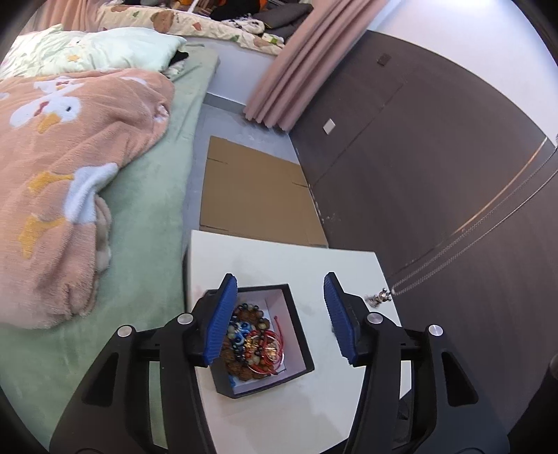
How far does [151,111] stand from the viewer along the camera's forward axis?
35.3 cm

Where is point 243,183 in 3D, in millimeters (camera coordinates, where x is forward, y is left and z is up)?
(1127, 190, 219)

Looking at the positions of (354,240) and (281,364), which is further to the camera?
(354,240)

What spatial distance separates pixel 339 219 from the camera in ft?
3.765

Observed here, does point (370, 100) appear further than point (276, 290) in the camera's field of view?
Yes

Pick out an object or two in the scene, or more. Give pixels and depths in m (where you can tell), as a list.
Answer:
- black jewelry box (294, 325): 0.241 m
- dark wall panel (435, 174): 0.693 m
- silver chain necklace (381, 297)
- white table (279, 258): 0.359 m
- peach blanket (62, 167)

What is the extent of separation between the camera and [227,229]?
906mm

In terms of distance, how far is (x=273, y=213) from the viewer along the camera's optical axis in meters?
1.110

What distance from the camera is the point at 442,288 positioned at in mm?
600

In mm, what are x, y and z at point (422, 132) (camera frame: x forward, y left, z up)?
(751, -649, 413)

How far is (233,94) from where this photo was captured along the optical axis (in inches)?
56.82

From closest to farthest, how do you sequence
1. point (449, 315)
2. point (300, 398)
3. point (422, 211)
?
point (300, 398) → point (449, 315) → point (422, 211)

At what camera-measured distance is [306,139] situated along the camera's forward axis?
5.053ft

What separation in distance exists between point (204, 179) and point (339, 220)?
0.737 metres

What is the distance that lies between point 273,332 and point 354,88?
4.821 feet

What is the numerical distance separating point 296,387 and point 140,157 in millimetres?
458

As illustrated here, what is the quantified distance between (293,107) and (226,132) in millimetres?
585

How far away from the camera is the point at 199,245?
0.293 metres
